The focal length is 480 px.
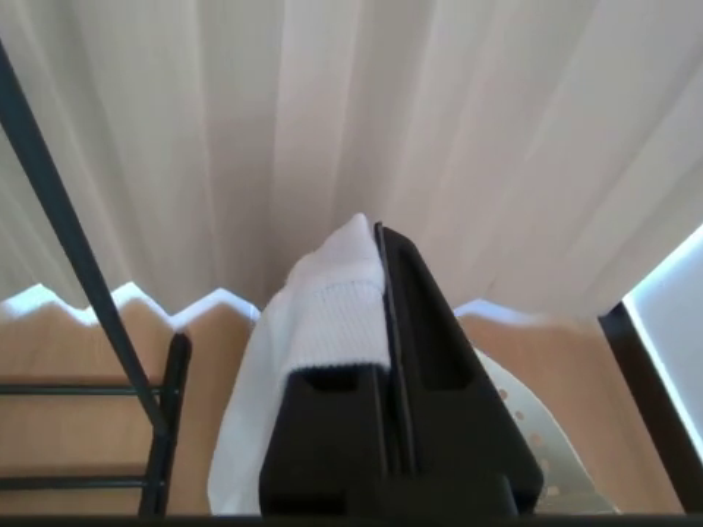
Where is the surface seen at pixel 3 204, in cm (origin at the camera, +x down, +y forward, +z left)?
(-9.6, 75.6, 56.4)

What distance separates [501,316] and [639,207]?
15.70 inches

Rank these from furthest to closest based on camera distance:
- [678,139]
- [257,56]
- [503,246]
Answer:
[503,246] > [678,139] > [257,56]

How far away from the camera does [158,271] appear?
0.900 m

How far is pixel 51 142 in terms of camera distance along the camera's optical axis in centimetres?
70.1

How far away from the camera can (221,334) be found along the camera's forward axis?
1.017m

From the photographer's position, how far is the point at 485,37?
0.592 meters

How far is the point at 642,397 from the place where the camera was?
103.5 centimetres

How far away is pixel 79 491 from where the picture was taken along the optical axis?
0.784m

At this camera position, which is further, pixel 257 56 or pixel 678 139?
pixel 678 139

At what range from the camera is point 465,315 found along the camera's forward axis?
1145mm

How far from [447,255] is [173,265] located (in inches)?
20.46

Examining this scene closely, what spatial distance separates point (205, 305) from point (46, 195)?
66.9 centimetres

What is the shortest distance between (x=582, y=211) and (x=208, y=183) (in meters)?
0.649

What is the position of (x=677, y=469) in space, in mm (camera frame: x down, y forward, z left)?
(396, 935, -627)

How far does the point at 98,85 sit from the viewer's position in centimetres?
60.4

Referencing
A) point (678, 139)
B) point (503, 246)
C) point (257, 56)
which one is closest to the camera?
point (257, 56)

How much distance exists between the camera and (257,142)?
0.702 metres

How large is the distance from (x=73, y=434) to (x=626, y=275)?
1.119 meters

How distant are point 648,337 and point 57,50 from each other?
46.74 inches

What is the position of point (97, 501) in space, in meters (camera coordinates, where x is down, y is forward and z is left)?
(0.397, 0.778, 0.422)

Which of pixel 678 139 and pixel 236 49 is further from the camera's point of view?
pixel 678 139
